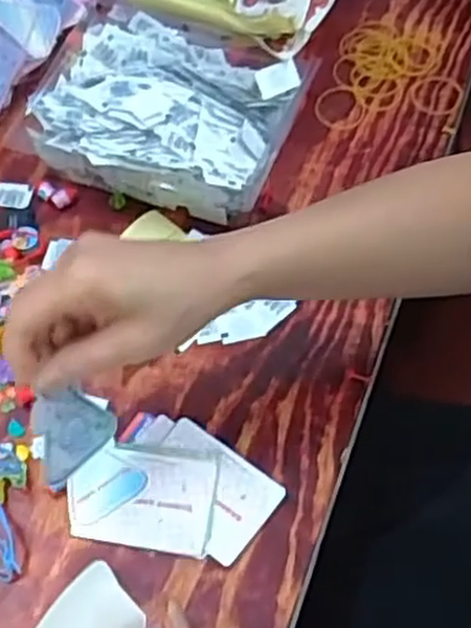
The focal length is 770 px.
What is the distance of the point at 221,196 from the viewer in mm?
577

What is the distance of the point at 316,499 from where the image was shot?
508 mm

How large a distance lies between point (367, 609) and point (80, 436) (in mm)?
247

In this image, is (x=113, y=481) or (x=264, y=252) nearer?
(x=264, y=252)

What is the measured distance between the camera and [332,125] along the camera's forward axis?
0.676 metres

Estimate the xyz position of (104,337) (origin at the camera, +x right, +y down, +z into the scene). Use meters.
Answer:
(-0.069, 0.013, 0.398)

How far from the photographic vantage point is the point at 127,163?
1.867 feet

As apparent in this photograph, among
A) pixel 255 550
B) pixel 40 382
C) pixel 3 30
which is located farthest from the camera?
pixel 3 30

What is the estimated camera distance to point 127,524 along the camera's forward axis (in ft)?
1.624

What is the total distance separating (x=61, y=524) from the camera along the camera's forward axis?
1.626 feet

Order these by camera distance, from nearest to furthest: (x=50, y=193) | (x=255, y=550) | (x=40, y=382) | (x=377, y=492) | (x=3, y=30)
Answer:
(x=40, y=382)
(x=255, y=550)
(x=377, y=492)
(x=50, y=193)
(x=3, y=30)

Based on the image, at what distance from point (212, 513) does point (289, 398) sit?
0.101 meters

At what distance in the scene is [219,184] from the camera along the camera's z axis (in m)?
0.576

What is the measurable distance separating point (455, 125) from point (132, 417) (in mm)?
369

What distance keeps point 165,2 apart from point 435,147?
256 millimetres

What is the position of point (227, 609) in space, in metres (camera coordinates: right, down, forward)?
(-0.005, 0.186, 0.470)

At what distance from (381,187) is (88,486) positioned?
265 millimetres

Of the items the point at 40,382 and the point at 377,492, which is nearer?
the point at 40,382

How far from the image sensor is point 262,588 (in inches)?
18.83

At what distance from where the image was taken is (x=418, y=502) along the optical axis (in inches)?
22.02

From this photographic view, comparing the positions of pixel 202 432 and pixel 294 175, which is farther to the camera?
pixel 294 175

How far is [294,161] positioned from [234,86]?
7.7cm

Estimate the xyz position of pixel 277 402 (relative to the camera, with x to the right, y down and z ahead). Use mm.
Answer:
(29, 64, 543)
